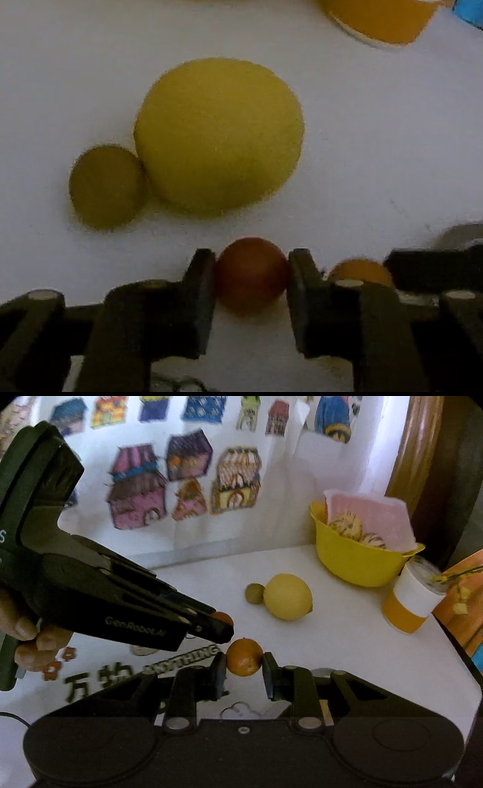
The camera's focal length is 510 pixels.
**Question:** What distance is the small dark red round fruit at (251,275) from the camera at? Give it in cm.
**Answer:** Approx. 15.1 centimeters

**Question:** If I drew a straight line from the spot at pixel (45,321) to the small dark red round fruit at (251,275), how long would it be? Give it in cm.
**Answer:** Approx. 7.2 centimeters

**Question:** Depth reading at the spot at pixel (100,62)? Give it in cm.
**Answer:** Approx. 22.2 centimeters

